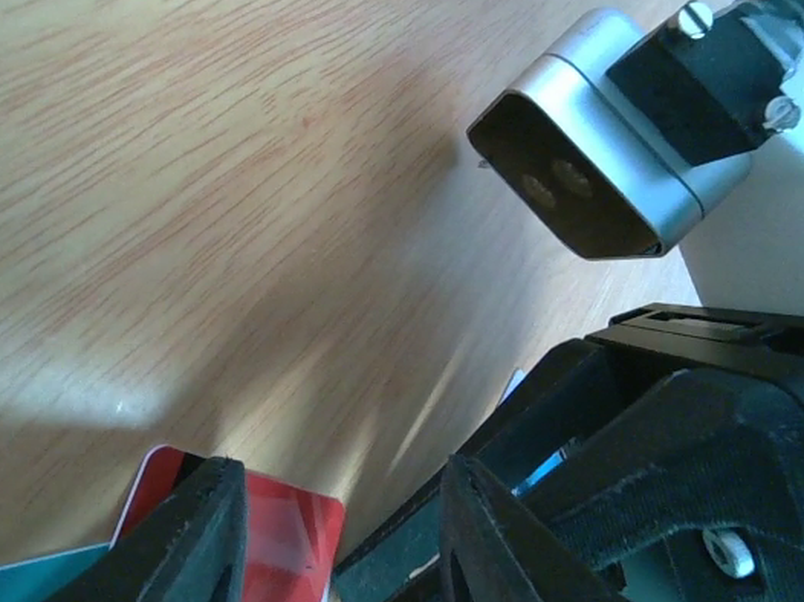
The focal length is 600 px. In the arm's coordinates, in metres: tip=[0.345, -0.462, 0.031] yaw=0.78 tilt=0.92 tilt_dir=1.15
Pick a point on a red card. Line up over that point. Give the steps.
Red card: at (292, 523)
Spot straight below the gripper: (268, 458)
Error right in the picture ≈ 0.006 m
Error up in the picture ≈ -0.014 m
Picture right, in the arm's axes = (cos(yaw), sin(yaw)) = (cos(0.78), sin(0.78)) = (0.711, 0.703)
Picture up, in the arm's axes = (-sin(yaw), cos(yaw)) = (-0.703, 0.711)
Move = error right * picture right + error up * picture up = 0.006 * (0.711, 0.703) + (-0.014) * (-0.703, 0.711) = (0.014, -0.006) m
Goal = tip + move = (0.345, -0.462) + (0.014, -0.006) = (0.359, -0.468) m
Distance to move = sqrt(0.014^2 + (-0.006)^2) = 0.015 m
Lined up already (within 0.02 m)? 0.015 < 0.02, so yes
